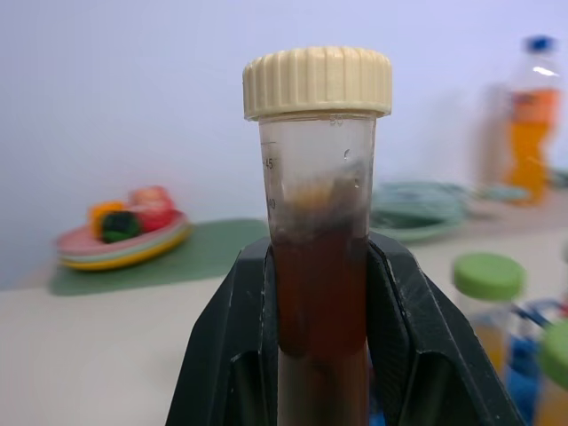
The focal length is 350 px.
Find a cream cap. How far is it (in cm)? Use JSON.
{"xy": [311, 79], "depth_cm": 6.6}
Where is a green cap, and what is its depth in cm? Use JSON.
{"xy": [492, 277], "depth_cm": 17.3}
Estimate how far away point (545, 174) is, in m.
0.548
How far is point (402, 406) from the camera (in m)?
0.063
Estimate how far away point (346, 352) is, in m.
0.084
